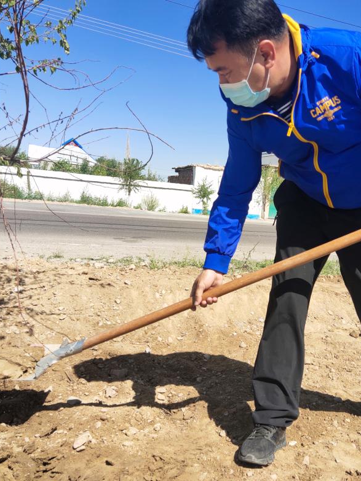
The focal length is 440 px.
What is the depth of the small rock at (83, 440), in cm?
217.0
